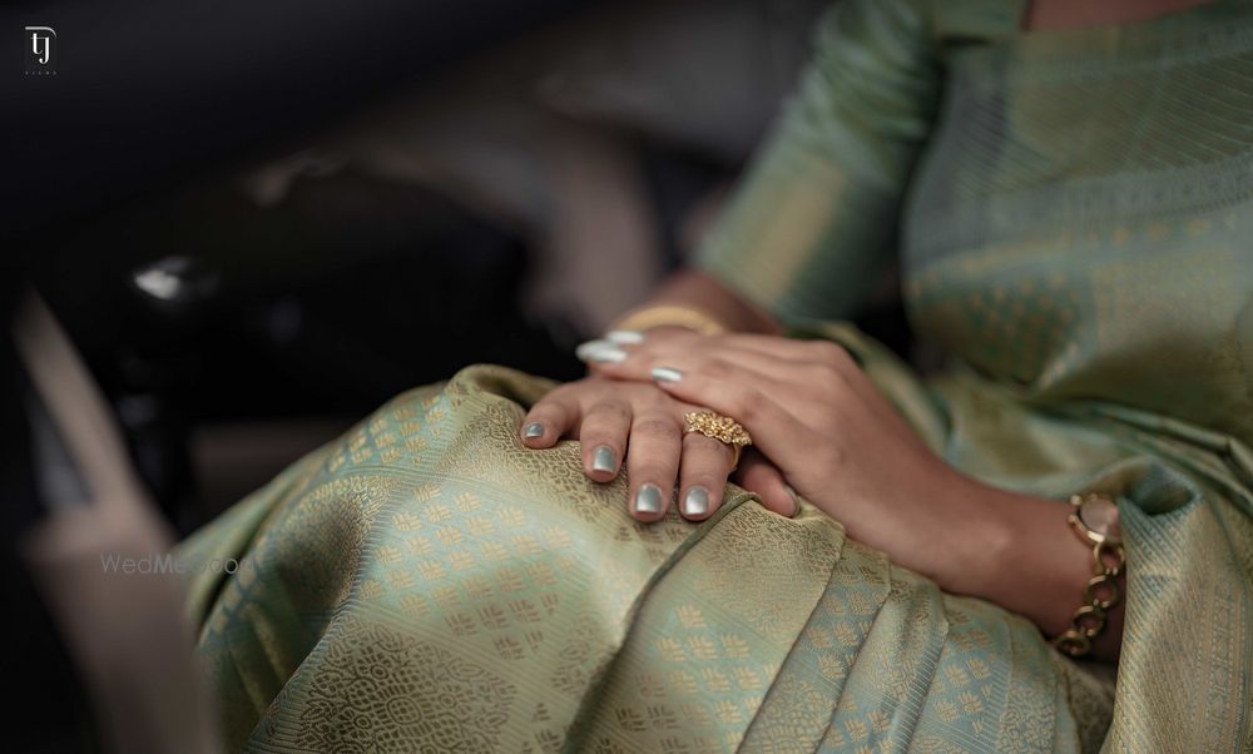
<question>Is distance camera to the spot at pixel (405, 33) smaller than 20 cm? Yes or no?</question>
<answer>no</answer>
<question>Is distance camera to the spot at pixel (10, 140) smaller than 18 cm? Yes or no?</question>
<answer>no</answer>
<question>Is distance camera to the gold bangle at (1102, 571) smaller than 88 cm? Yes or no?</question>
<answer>yes</answer>
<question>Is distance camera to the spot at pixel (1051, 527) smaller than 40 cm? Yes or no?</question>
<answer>no</answer>
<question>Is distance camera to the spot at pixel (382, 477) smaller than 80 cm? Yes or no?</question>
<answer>yes</answer>
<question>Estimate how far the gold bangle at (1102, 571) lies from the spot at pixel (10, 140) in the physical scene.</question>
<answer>approximately 42.3 cm</answer>
